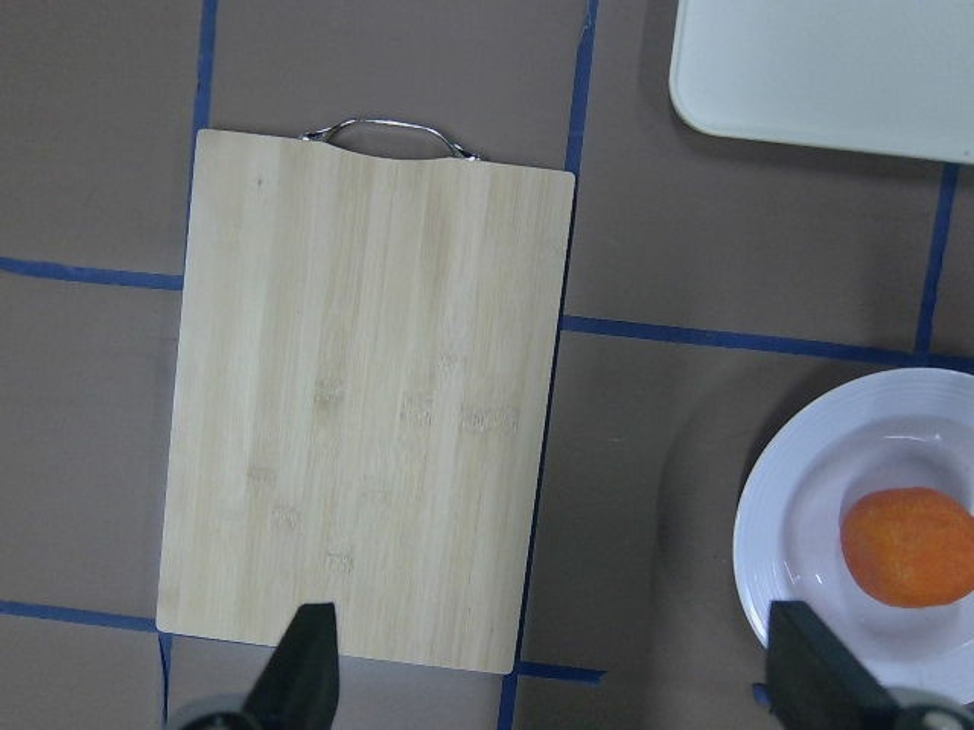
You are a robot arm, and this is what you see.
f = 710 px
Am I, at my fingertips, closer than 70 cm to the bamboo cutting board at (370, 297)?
Yes
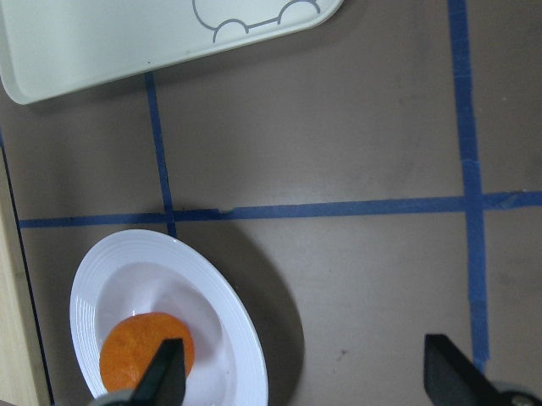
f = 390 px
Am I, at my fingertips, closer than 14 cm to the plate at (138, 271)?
No
